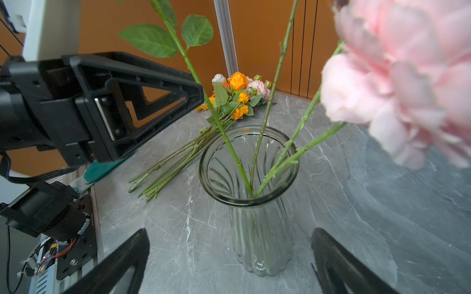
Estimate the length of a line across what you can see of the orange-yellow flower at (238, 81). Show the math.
Real size ≈ 6.0 cm
Opposite edges: (233, 74), (244, 88)
Apparent size = √((244 - 233)² + (88 - 74)²) = 18 px
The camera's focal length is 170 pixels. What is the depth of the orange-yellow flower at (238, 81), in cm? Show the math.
Distance = focal length × real size / apparent size = 170 × 6.0 / 18 = 56.7 cm
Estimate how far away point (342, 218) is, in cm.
30.8
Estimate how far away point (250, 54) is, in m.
0.76
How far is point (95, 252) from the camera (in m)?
0.35
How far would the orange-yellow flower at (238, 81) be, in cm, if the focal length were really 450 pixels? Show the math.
Distance = focal length × real size / apparent size = 450 × 6.0 / 18 = 150.0 cm
